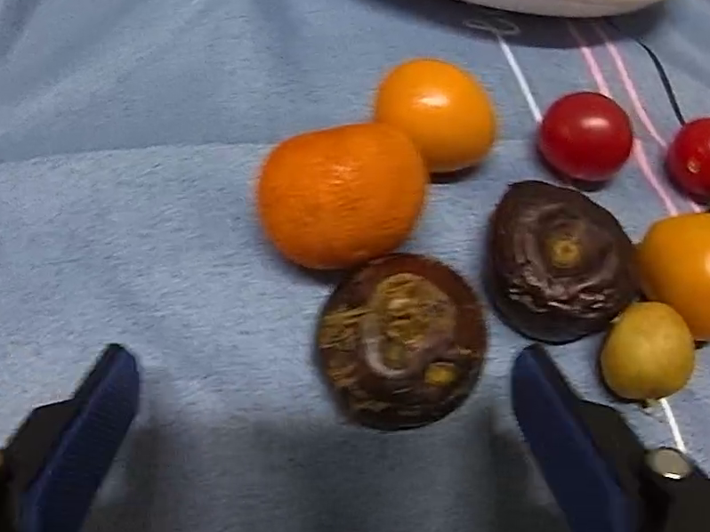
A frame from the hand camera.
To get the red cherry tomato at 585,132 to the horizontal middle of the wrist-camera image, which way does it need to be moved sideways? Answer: Left.
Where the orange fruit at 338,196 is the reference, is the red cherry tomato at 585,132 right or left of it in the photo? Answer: Right.
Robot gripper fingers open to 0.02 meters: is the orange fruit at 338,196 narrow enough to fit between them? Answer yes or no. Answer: No.
